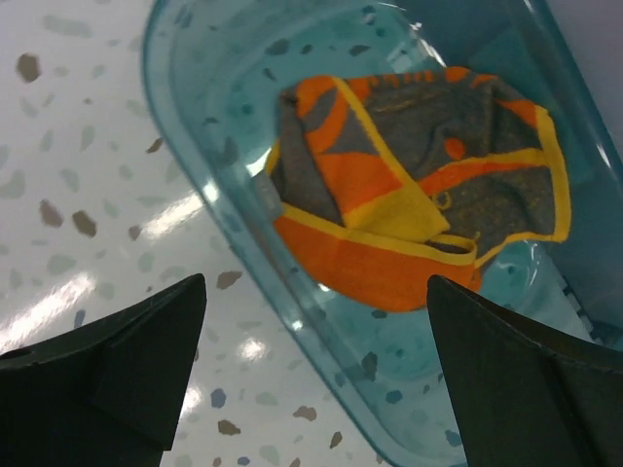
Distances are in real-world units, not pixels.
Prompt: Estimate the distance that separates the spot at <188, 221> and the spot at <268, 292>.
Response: Approx. 10.1 cm.

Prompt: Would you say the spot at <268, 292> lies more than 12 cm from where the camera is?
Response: Yes.

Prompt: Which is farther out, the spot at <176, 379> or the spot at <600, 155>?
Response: The spot at <600, 155>.

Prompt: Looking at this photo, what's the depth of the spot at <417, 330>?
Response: Approx. 33.0 cm.

